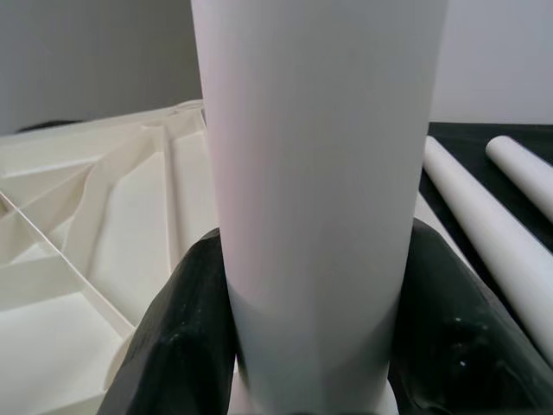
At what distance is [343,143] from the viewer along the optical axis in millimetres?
53

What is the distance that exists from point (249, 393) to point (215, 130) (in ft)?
0.177

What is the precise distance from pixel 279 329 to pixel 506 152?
0.322 metres

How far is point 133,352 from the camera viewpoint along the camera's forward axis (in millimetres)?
58

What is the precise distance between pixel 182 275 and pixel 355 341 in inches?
1.32

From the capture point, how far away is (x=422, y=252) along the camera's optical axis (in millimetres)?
65

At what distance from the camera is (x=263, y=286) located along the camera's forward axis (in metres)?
0.060

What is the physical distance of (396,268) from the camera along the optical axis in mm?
62

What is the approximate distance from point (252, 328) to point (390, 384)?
33 mm

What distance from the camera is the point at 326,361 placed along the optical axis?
0.063 meters

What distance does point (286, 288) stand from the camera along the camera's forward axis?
0.058 m

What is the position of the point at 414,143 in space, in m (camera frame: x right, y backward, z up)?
(0.022, -0.056, 0.010)

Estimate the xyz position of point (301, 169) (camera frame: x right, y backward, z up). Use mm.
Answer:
(4, -53, 5)

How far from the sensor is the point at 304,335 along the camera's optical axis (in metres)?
0.061

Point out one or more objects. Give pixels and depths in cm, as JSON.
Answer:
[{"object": "leg", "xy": [320, 173], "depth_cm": 5.3}]
